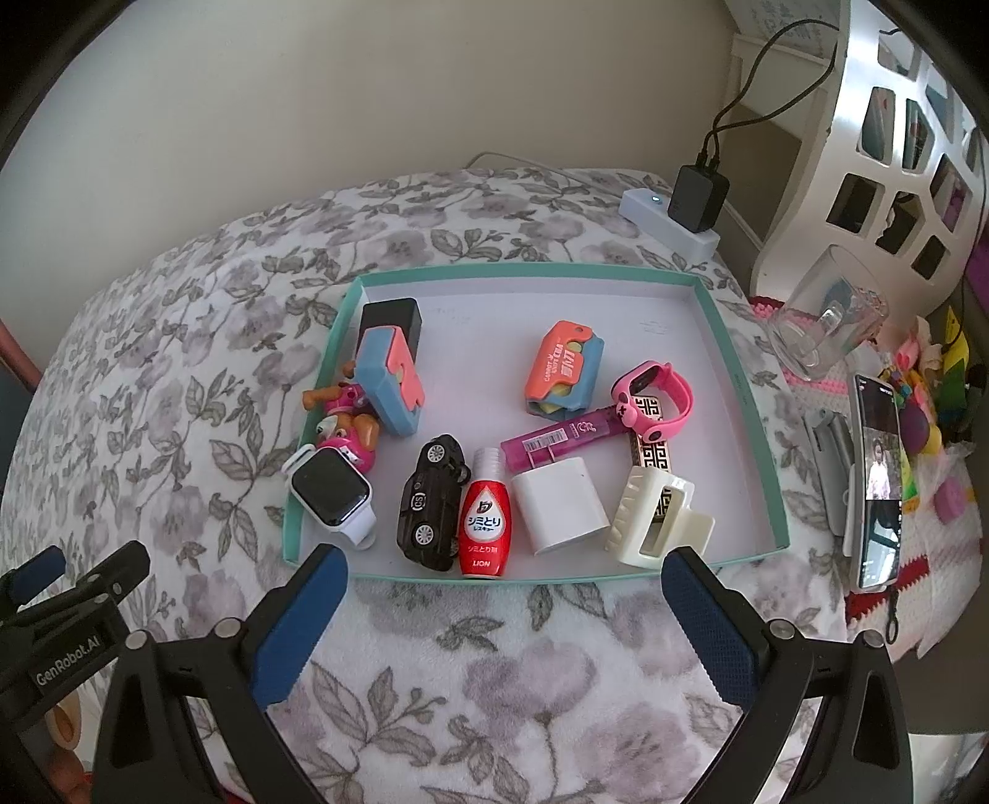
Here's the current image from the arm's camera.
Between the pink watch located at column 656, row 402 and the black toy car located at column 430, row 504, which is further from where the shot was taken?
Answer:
the pink watch
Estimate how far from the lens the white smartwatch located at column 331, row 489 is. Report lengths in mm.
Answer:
approx. 178 millimetres
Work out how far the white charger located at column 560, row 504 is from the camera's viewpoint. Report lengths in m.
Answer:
approx. 0.192 metres
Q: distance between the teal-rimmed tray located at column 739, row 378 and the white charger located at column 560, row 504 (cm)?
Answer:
approx. 16.5 centimetres
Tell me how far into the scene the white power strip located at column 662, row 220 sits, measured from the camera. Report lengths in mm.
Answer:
approx. 330 millimetres
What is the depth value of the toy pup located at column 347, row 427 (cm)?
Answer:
approx. 21.1 centimetres
